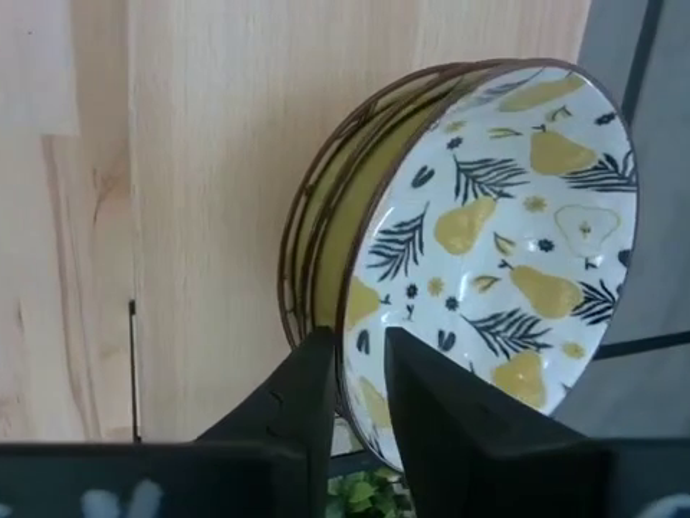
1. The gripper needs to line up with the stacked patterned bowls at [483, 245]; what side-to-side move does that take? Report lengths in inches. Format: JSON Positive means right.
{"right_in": 1.9}
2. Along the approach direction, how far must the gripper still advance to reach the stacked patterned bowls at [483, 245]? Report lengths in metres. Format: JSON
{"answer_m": 0.054}
